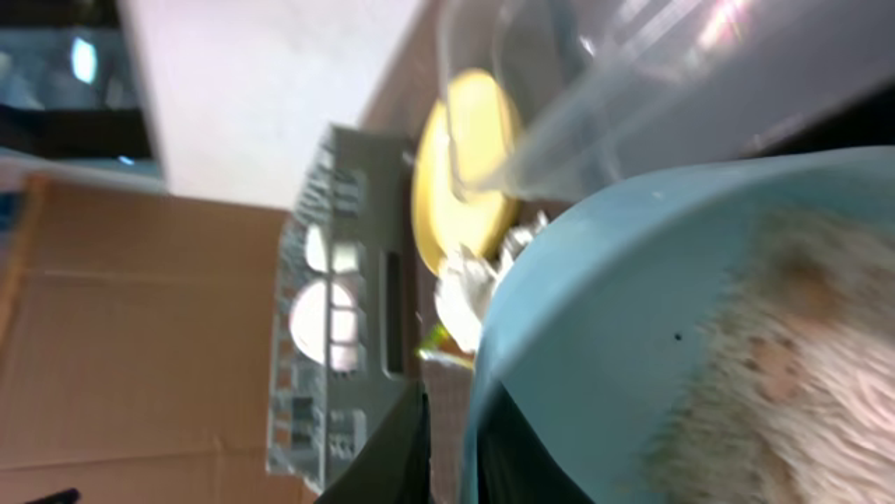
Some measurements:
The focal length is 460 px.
1. Teleop check — nudging the hand 700 millimeters forward, would it still be short of the yellow plate located at (455, 223)? (Y/N)
N
2. Looking at the image, how far left or right of the fingertips is the yellow plate located at (455, 223), in millimeters? Use a full sentence.
With respect to the gripper tips, the lateral displacement of the yellow plate located at (455, 223) is 9 millimeters right.
